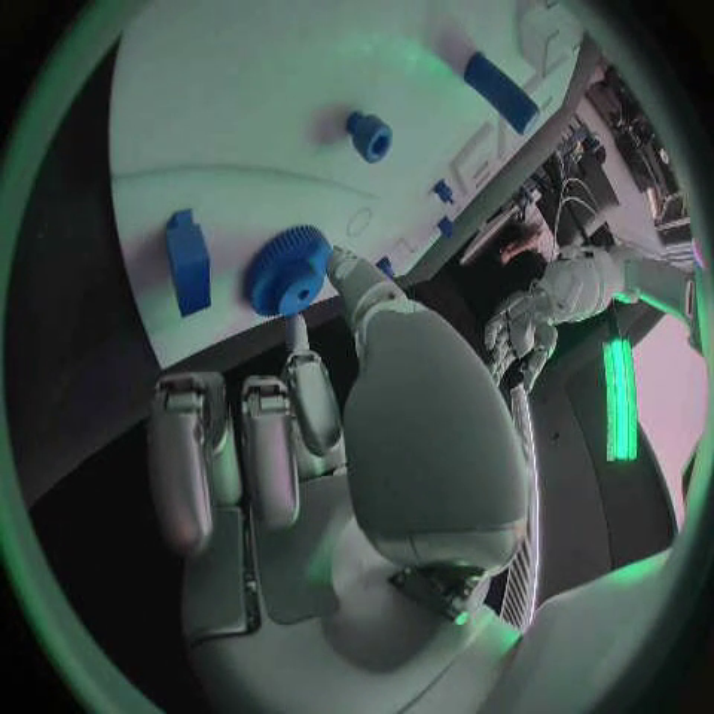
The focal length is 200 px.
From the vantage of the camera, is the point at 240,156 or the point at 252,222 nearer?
the point at 240,156

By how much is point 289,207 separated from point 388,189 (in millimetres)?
77

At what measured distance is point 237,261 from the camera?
0.295 feet

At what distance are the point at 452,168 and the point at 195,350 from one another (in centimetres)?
25.3

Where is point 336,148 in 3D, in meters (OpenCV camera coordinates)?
(-0.006, -0.068, 0.065)

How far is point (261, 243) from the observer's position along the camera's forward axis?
9.3cm

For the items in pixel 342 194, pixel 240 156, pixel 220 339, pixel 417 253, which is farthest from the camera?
pixel 417 253

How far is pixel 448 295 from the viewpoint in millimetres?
1944

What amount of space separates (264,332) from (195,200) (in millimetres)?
143

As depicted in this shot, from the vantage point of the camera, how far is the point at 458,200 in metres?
0.223

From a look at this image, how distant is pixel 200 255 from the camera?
47mm

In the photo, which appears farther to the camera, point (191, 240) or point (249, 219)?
point (249, 219)

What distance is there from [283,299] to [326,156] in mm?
62

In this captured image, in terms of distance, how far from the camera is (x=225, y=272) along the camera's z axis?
0.090 m

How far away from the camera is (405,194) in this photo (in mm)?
141

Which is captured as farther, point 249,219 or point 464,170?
point 464,170

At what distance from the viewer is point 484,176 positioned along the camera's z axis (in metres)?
0.182

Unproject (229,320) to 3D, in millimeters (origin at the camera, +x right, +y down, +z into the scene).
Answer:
(-85, -20, 124)

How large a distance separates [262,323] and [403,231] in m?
0.168

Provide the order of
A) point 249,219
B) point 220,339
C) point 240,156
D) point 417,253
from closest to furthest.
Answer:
point 240,156, point 249,219, point 220,339, point 417,253

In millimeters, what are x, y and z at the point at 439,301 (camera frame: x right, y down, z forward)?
(797, -406, 1691)

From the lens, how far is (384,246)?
0.205 m
